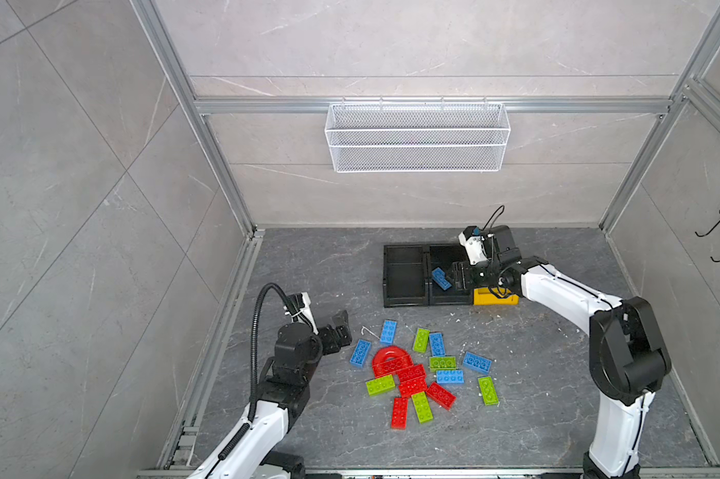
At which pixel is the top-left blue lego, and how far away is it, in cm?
(388, 336), 95.8 cm
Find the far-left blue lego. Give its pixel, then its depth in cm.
(360, 353), 93.1 cm
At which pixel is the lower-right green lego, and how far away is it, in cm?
(489, 393), 87.7 cm
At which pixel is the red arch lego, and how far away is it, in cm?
(386, 361), 92.3 cm
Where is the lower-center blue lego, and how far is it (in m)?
(442, 378), 0.892 m
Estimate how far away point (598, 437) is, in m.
0.641
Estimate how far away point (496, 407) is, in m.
0.866
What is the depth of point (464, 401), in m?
0.873
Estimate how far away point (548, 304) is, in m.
0.655
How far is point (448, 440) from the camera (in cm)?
82.2
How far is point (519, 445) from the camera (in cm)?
81.5
